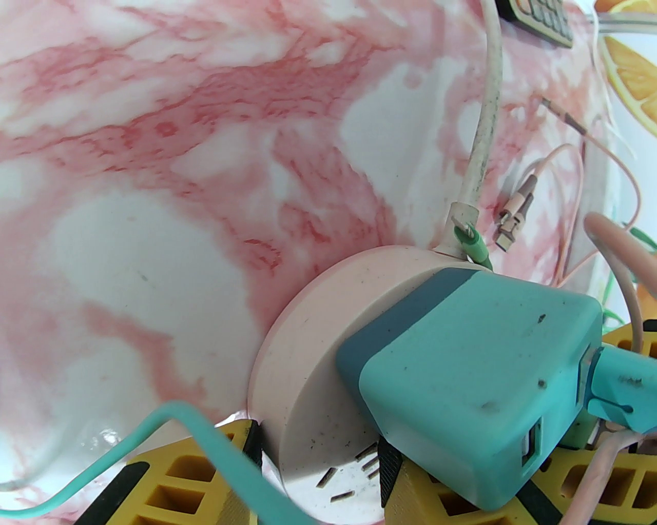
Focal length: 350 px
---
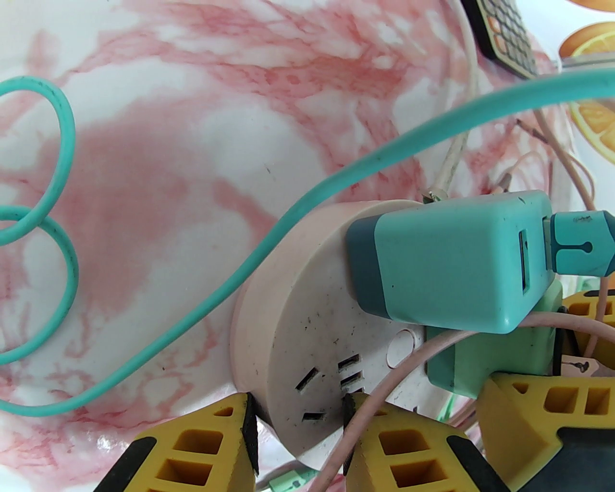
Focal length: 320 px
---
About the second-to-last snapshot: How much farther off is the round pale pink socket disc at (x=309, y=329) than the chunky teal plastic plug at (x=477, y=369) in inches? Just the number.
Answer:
1.4
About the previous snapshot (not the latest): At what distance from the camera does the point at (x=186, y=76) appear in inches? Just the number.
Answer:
2.9
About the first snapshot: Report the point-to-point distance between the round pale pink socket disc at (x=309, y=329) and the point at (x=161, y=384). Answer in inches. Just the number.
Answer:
1.8
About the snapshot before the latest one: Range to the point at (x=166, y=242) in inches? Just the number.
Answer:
3.2
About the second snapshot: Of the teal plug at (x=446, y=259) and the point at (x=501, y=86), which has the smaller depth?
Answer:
teal plug at (x=446, y=259)
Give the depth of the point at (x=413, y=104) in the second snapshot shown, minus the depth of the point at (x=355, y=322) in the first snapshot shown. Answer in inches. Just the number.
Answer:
2.4
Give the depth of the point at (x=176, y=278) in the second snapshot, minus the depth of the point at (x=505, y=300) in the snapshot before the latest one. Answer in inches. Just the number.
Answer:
1.1
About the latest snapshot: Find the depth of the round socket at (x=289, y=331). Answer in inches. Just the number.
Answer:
3.1
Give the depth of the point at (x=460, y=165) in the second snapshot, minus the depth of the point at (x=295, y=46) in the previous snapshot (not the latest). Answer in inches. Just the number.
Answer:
3.0
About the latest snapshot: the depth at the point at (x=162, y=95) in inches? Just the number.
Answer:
3.4
